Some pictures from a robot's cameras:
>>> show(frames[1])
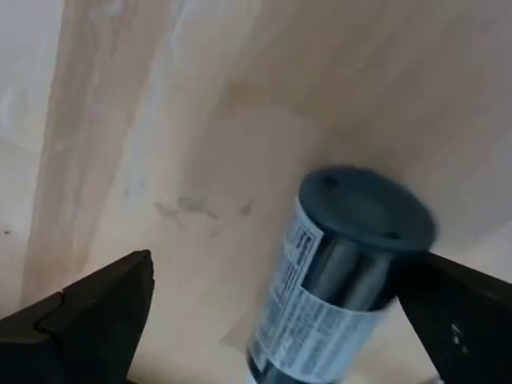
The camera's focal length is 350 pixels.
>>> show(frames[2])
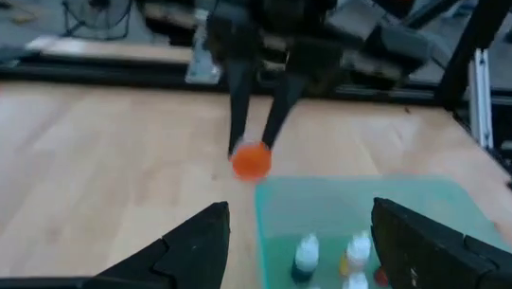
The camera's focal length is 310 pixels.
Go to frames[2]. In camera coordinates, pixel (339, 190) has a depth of 26.8 centimeters.
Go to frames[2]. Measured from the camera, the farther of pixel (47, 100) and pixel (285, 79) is pixel (47, 100).
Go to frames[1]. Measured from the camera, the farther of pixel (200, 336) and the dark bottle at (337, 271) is pixel (200, 336).
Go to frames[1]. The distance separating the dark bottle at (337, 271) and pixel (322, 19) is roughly 6.9 centimeters.
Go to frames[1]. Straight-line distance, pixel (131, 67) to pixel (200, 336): 14.1 centimeters.
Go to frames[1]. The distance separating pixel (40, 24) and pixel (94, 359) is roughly 10.0 centimeters.
